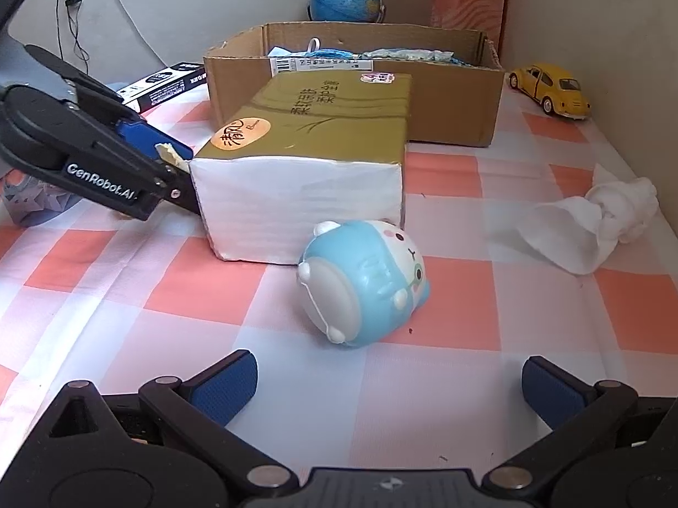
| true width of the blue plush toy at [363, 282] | 4.6 cm |
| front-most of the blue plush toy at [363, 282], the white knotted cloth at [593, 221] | The blue plush toy |
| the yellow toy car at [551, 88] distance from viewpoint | 36.3 cm |
